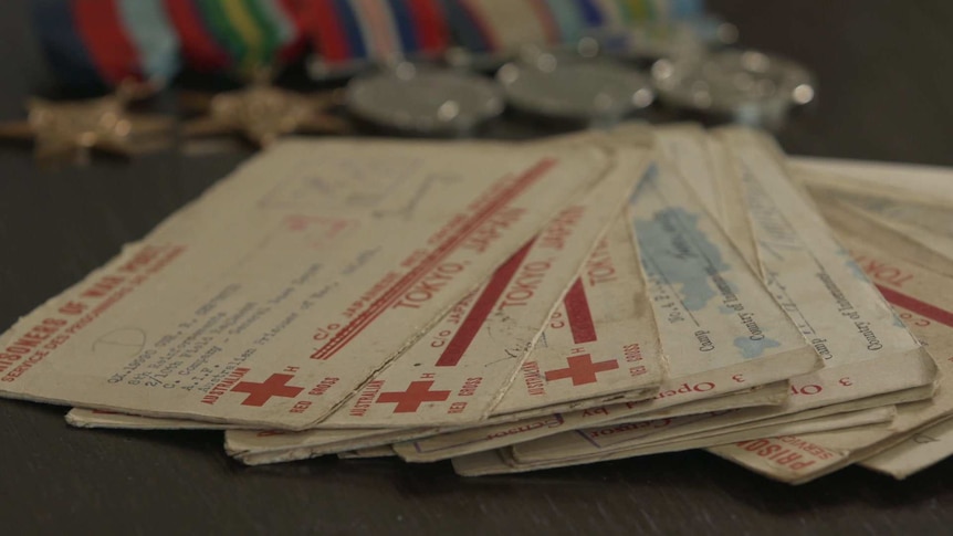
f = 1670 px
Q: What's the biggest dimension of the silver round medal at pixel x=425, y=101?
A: approx. 0.038 m
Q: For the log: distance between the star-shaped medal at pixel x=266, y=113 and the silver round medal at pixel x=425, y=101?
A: approx. 0.038 m
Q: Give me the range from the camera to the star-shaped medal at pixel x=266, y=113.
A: approx. 0.399 m
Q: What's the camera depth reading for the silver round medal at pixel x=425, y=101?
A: approx. 0.402 m
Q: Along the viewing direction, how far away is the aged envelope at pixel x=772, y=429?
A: approx. 0.278 m
